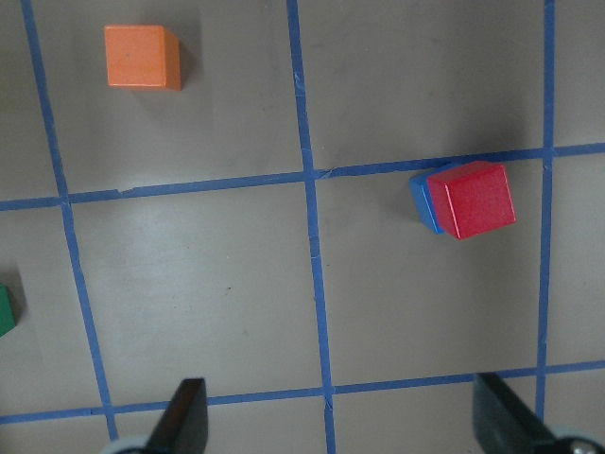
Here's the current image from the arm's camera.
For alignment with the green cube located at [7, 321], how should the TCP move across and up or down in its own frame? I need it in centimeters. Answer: Left by 32.2 cm / down by 6.6 cm
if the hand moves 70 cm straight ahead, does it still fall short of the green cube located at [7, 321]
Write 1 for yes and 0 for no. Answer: 0
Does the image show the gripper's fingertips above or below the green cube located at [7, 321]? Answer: Below
